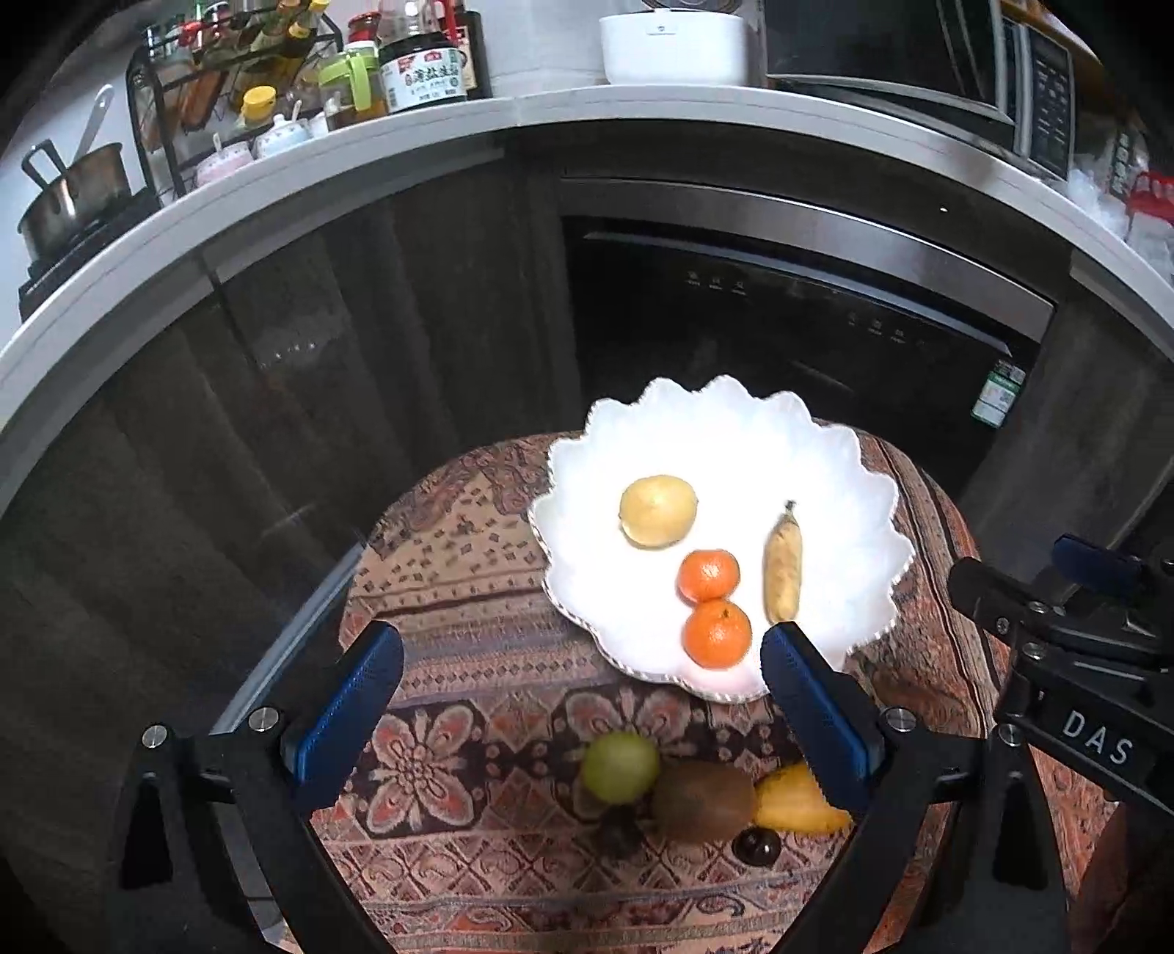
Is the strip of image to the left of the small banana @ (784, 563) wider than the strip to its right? yes
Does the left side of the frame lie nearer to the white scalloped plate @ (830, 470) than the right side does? no
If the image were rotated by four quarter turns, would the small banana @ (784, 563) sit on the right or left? right
